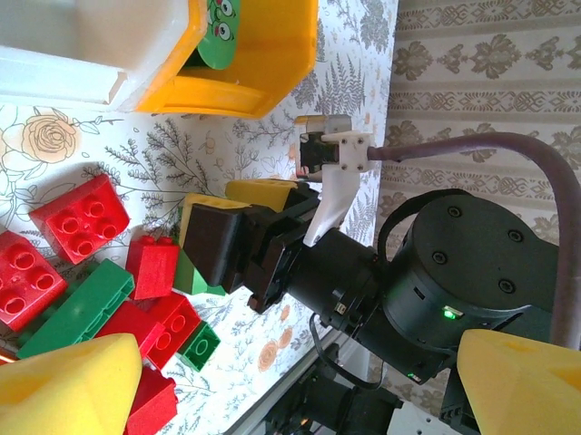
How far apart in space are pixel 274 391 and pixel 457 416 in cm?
31.6

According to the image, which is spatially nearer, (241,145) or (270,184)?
(270,184)

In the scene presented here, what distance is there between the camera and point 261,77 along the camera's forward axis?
0.273 m

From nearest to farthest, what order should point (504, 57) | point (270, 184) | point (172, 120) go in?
point (172, 120)
point (270, 184)
point (504, 57)

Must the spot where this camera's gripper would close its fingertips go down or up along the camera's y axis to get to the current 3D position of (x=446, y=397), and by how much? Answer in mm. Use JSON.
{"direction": "down", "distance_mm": 73}

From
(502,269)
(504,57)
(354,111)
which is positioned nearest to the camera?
(502,269)

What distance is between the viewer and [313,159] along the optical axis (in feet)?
0.674

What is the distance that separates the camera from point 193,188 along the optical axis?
0.285m

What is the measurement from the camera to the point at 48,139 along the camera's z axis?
0.628 feet

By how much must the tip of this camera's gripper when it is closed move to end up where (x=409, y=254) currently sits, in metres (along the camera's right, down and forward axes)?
(0.049, -0.019, 0.061)

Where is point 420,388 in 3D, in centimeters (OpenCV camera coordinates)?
(27.7, 37.1, 76.3)

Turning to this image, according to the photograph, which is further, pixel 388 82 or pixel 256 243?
pixel 388 82

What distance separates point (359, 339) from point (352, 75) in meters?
0.390

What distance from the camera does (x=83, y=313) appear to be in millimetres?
193

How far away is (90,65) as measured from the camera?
6.36 inches

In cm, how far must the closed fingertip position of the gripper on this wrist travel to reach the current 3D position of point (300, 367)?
45.5

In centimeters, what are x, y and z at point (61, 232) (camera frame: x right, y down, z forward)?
(-12.4, 0.8, 18.7)

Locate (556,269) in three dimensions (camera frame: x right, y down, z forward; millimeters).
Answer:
(108, 21, 143)

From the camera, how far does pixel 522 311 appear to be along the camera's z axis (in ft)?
0.454

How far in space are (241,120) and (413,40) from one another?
480 mm

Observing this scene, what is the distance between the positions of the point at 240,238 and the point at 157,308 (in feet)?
0.305

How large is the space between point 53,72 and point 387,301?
0.190 m

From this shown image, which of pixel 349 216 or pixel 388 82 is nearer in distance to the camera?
pixel 349 216

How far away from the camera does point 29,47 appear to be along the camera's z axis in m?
0.176

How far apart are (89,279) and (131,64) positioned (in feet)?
0.393

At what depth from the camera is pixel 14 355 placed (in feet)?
0.599

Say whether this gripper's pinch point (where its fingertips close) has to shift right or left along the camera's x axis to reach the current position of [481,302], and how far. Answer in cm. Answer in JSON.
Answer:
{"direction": "right", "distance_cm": 7.1}
